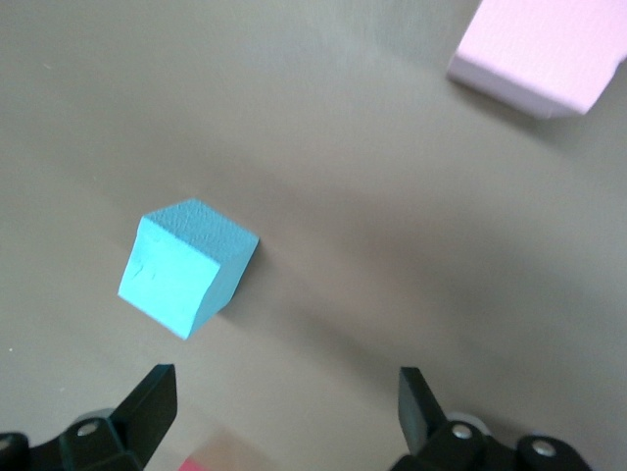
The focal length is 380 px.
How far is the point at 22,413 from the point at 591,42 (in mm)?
585

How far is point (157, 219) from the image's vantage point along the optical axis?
0.241 metres

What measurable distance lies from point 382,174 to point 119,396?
335 mm

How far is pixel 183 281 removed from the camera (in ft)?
0.787

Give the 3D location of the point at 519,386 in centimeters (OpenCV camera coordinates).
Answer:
(14.1, 10.3, 26.1)

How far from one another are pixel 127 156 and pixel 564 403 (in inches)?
14.31

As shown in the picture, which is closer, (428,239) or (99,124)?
(428,239)

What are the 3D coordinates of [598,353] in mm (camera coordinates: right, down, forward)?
(181, 75, 241)

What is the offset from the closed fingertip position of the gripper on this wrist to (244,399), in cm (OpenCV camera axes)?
(-5.2, 8.2, 16.6)

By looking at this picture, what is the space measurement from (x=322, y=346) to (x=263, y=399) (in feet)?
0.263

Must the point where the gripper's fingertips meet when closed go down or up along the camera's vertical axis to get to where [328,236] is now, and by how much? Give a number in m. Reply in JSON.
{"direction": "up", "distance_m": 0.060}

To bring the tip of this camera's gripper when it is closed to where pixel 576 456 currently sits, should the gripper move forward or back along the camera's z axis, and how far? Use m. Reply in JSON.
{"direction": "back", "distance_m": 0.071}

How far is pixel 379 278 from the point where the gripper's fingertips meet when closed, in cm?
12.1

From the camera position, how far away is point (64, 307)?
1.174 feet

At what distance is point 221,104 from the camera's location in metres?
0.262

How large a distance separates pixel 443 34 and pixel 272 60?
105 mm

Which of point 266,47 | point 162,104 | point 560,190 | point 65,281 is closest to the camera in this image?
point 560,190

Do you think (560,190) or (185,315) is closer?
(560,190)

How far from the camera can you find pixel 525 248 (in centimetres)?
23.5

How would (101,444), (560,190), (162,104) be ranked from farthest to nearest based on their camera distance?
(162,104), (560,190), (101,444)

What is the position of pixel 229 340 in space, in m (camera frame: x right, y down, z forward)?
(-0.072, 0.086, 0.316)

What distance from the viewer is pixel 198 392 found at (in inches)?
13.46

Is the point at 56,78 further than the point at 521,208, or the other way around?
the point at 56,78

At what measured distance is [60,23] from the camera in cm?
27.7

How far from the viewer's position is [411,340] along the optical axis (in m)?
0.272

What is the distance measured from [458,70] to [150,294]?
22.9 centimetres

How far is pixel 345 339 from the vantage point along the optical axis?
0.287 metres
